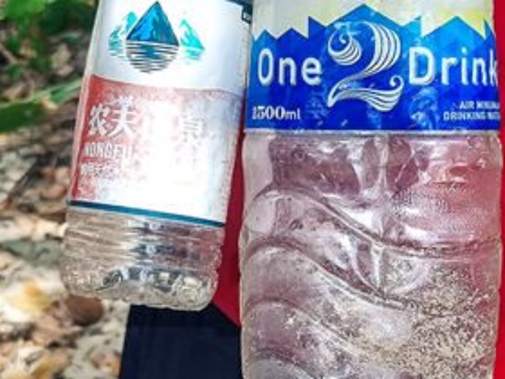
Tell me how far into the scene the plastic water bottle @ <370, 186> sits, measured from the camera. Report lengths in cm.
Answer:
approx. 67.8 centimetres
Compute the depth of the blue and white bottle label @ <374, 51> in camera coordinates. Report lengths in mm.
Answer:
approx. 587 millimetres
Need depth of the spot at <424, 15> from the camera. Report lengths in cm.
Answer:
approx. 58.8 centimetres
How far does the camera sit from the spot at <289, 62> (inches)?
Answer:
approx. 23.6 inches
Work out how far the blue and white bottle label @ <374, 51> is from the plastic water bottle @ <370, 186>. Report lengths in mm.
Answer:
approx. 101 millimetres
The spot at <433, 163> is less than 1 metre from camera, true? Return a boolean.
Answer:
true
